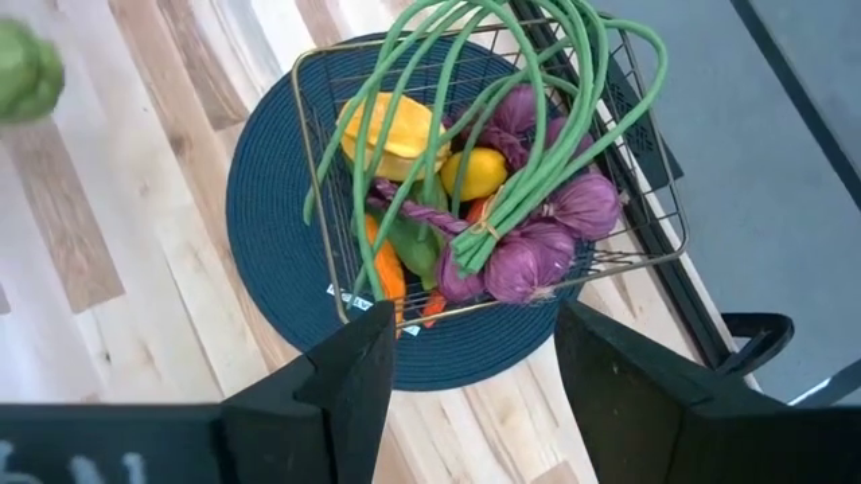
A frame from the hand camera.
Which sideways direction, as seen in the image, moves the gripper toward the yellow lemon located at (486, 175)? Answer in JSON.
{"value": "right"}
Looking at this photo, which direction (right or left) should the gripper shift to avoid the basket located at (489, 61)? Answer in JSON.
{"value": "left"}
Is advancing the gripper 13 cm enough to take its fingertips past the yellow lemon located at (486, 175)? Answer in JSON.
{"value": false}
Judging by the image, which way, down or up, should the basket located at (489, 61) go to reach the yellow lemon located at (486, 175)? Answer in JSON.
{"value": "down"}
